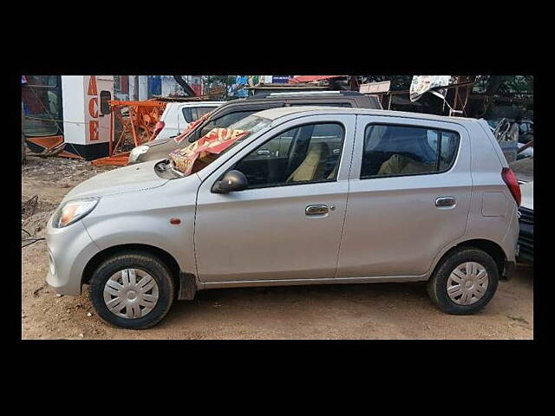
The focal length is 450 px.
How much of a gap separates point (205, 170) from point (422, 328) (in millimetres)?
2300

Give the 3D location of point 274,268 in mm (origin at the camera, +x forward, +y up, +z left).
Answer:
(3680, -497, 25)

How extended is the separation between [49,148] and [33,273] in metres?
9.19

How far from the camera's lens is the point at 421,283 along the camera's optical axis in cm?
479

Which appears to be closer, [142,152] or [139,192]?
[139,192]

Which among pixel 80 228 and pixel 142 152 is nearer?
pixel 80 228

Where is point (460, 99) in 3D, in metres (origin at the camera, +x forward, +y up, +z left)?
(10.24, 2.50, -4.19)

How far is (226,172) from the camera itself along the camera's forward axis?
3523 millimetres

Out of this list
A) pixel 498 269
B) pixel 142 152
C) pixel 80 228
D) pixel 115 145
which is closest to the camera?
pixel 80 228

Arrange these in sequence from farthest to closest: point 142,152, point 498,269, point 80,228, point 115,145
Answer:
point 115,145
point 142,152
point 498,269
point 80,228

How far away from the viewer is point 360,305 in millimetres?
4250

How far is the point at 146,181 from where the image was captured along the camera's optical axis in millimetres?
3676

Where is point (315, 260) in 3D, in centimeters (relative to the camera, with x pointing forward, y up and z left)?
(371, -44, -31)

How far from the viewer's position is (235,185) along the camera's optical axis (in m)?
3.42

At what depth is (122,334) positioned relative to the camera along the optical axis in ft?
11.7

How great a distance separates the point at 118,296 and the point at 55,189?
20.3 feet

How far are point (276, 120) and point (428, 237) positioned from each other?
5.42 feet

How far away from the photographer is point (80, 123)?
12.4 metres

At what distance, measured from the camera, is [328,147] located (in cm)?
372

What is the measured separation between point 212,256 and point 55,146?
1101cm

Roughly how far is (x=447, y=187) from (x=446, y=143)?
0.41 meters

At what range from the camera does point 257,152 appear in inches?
142

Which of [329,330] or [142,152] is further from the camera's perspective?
[142,152]
